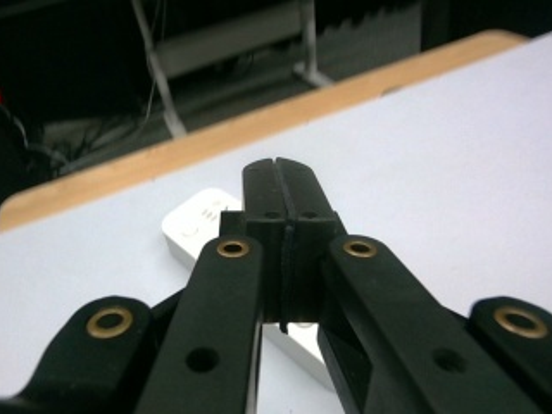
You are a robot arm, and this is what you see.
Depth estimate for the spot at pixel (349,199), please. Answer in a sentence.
The spot at pixel (349,199) lies at roughly 37.1cm from the camera.
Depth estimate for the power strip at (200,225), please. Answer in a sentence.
The power strip at (200,225) lies at roughly 32.5cm from the camera.
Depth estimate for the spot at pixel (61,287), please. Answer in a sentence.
The spot at pixel (61,287) lies at roughly 33.0cm from the camera.
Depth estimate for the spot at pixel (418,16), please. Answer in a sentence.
The spot at pixel (418,16) lies at roughly 264.3cm from the camera.
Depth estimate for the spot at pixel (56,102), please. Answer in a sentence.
The spot at pixel (56,102) lies at roughly 186.0cm from the camera.
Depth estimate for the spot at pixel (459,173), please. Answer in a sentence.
The spot at pixel (459,173) lies at roughly 38.1cm from the camera.
